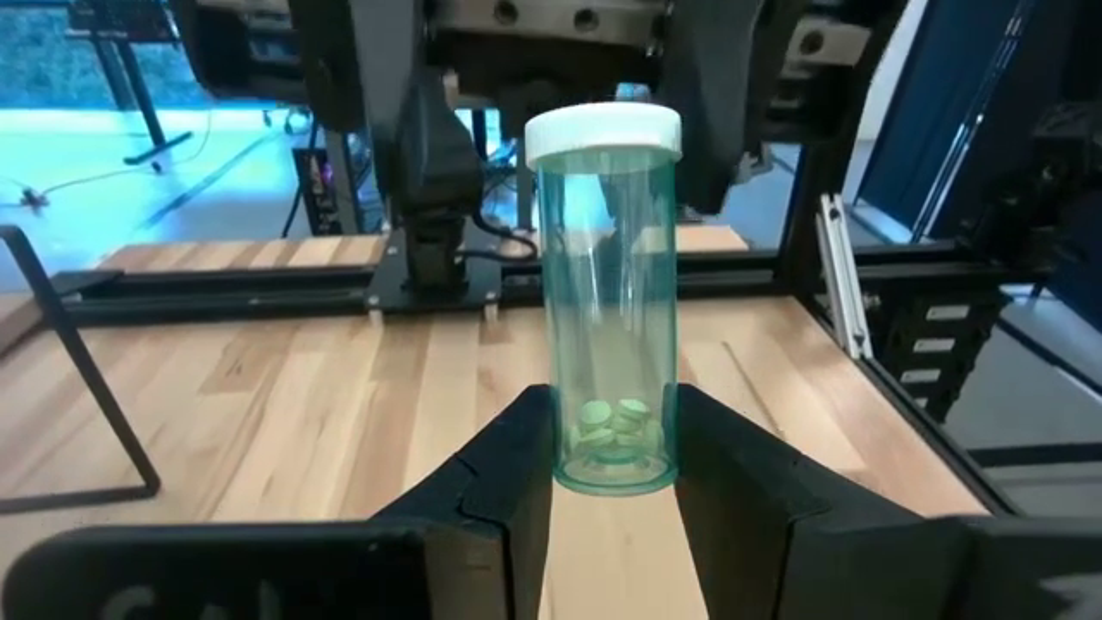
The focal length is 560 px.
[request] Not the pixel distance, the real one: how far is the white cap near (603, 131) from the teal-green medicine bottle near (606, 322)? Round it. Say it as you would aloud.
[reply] Three centimetres
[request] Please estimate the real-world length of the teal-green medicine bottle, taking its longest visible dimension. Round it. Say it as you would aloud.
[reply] Six centimetres
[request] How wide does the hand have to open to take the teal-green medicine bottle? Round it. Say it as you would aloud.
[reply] Two centimetres
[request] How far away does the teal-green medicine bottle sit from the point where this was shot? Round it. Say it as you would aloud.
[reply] Nine centimetres
